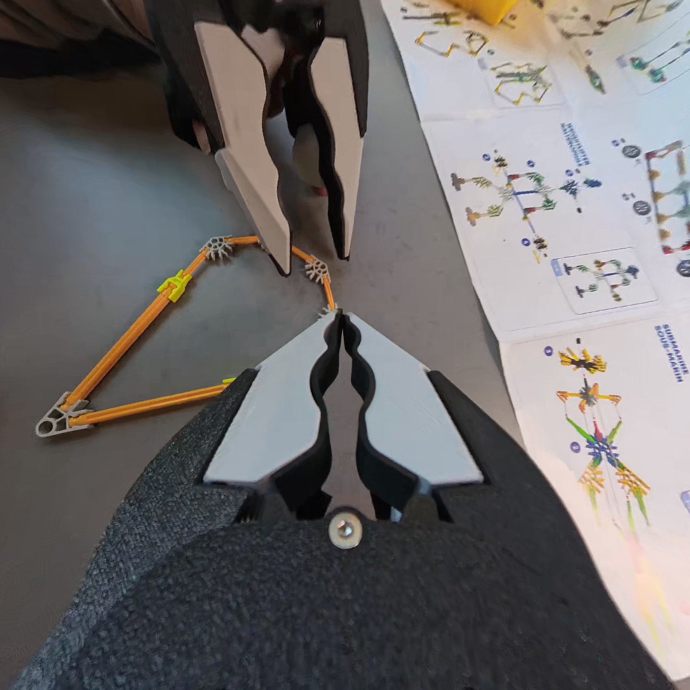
Camera distance of the surface at x=493, y=40 (millimeters)? 266 millimeters.
How far into the scene is the surface at x=190, y=197, counting from the camera (millimeters)? 196 millimeters.
Quick one: depth of the surface at x=16, y=272 (millimeters)? 172 millimeters.
From the camera's point of view, how much farther is the surface at x=647, y=83 than the surface at x=150, y=481 (millimeters)? 198 millimeters.
Of the surface at x=556, y=153 and the surface at x=369, y=321, which has the smaller depth? The surface at x=369, y=321.
Give me the direct distance from the surface at x=190, y=197 to the surface at x=493, y=40. In millimeters, please. 309 millimeters.
Report the point-to-point distance between the surface at x=556, y=153 and the surface at x=647, y=83. In millimeters, please. 126 millimeters.
